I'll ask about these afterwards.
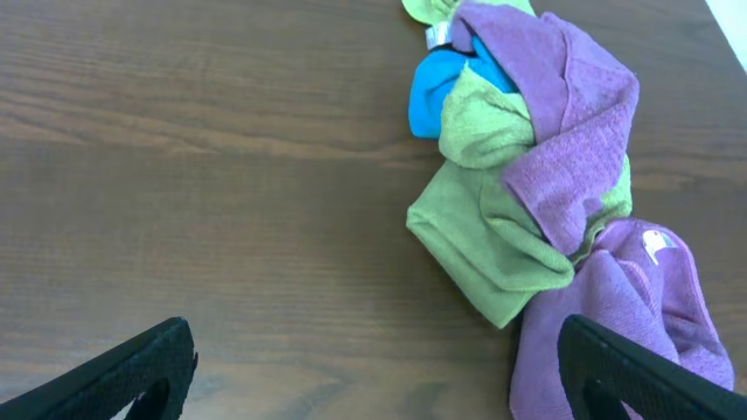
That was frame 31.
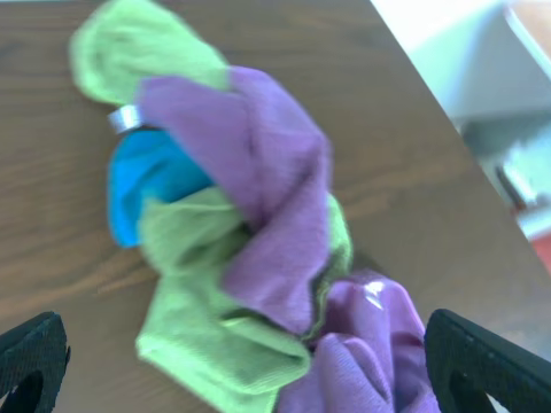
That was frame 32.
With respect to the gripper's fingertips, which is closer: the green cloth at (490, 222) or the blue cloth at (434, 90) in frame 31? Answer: green cloth
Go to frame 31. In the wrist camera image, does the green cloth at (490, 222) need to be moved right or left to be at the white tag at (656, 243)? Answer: right
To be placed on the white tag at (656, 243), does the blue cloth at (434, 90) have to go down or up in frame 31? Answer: down
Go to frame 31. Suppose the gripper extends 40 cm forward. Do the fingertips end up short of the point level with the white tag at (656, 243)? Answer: no
